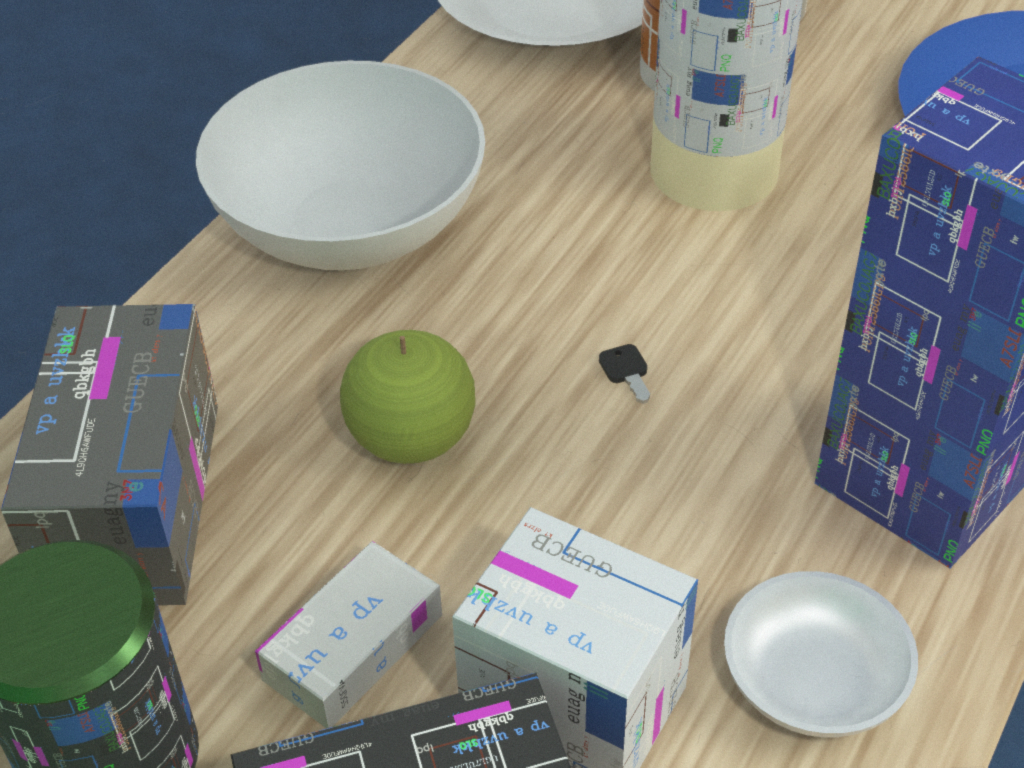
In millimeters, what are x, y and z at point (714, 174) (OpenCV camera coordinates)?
(115, -119, 881)

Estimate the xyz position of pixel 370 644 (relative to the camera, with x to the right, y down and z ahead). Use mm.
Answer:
(-61, 112, 671)

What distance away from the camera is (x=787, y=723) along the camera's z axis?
2.114ft

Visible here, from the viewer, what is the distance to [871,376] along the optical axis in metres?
0.686

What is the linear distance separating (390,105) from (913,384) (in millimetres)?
388

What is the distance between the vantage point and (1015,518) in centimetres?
74.3

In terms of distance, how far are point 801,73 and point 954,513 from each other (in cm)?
38.9

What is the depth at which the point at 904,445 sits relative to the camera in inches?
27.43

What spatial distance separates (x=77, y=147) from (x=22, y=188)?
0.328ft

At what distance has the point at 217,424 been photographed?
2.604 ft

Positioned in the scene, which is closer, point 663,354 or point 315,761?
point 315,761

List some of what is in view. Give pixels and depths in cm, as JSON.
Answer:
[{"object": "box", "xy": [349, 634], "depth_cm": 67.5}]

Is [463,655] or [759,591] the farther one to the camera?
[759,591]

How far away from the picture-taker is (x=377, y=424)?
2.412 feet

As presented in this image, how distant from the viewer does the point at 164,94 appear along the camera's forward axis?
2.141 m

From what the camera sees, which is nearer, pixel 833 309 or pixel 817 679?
pixel 817 679

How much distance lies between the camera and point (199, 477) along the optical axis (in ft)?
2.466

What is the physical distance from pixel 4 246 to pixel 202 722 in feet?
4.552
